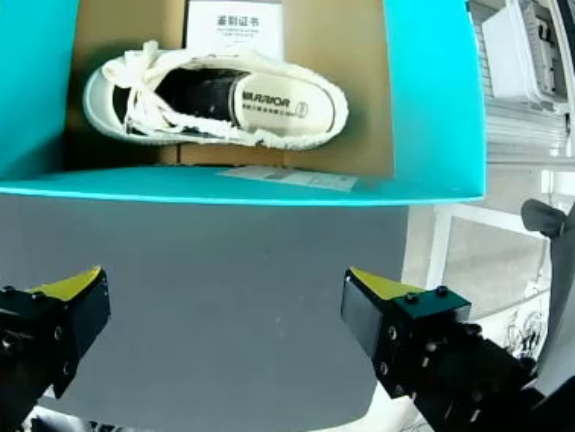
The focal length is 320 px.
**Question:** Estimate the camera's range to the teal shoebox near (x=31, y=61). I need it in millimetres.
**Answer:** Roughly 196 millimetres from the viewpoint.

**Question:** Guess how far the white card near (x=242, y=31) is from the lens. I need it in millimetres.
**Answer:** Its depth is about 315 millimetres.

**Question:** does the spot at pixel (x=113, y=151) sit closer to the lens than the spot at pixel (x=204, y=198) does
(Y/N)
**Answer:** N

